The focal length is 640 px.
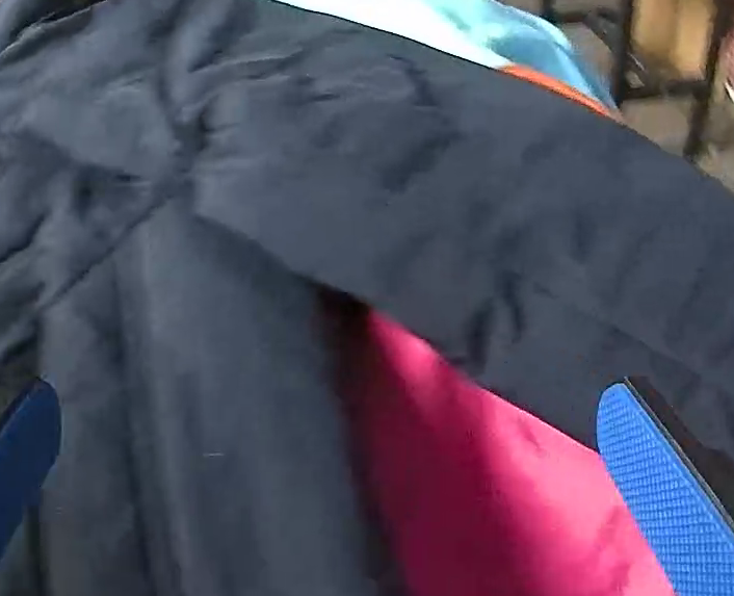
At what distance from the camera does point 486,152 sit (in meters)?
0.258

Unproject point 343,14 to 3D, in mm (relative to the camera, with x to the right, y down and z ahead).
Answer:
(-15, -199, 421)

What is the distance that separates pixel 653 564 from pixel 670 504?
0.131 meters

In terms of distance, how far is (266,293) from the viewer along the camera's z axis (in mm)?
223

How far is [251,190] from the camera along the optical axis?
0.254m

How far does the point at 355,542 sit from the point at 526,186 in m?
0.151

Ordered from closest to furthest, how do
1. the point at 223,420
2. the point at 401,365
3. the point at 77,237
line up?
the point at 223,420, the point at 401,365, the point at 77,237

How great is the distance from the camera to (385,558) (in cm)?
16.6

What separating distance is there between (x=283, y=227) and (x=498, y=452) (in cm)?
11.6

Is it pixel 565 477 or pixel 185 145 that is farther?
pixel 185 145

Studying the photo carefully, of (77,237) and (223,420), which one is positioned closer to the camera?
(223,420)

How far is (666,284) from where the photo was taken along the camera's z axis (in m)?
0.215

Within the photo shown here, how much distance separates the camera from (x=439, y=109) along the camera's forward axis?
28.0 cm

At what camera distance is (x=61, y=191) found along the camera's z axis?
29.7 cm

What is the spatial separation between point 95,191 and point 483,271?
19.4 centimetres

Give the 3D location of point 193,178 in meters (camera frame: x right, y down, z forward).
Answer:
(-0.080, -0.054, 0.284)

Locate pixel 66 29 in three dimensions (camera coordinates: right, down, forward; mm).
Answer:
(-227, -196, 411)

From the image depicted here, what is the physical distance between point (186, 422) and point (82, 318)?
0.231ft

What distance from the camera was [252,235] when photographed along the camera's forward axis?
0.245 meters

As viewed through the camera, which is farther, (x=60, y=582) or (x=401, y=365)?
(x=401, y=365)

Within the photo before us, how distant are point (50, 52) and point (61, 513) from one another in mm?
368

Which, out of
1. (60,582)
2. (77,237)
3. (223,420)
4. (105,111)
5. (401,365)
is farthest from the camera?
(105,111)

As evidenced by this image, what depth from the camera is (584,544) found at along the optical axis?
202mm
